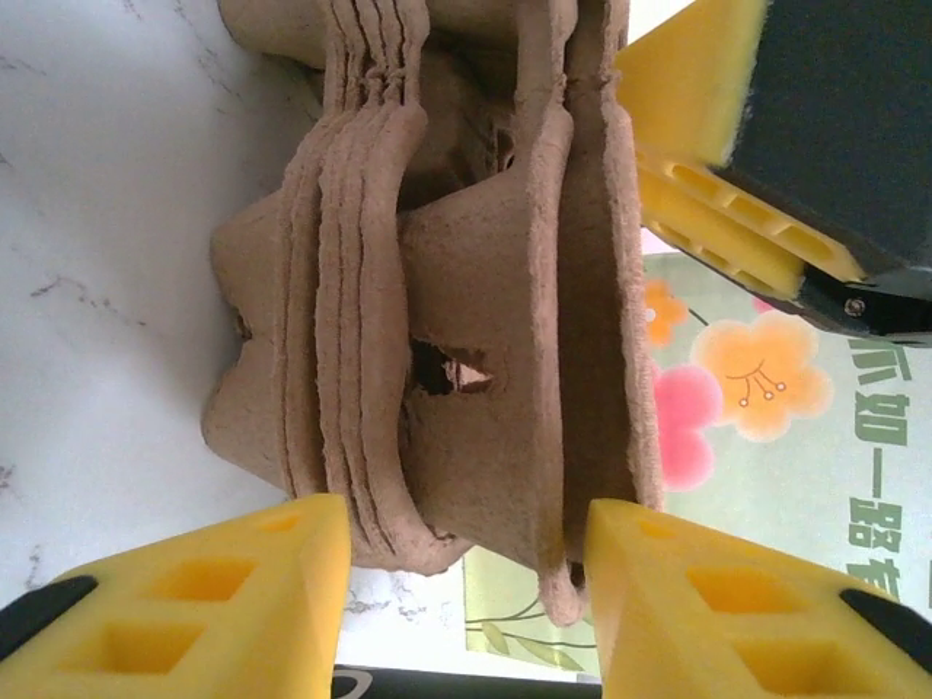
### how far do I still have to push forward to be even with the green floral card at (744, 437)
Report lengths in millimeters.
around 132 mm

### Relative to the TCP, is the green floral card at (744, 437) off to the right? (Y/N)
Y

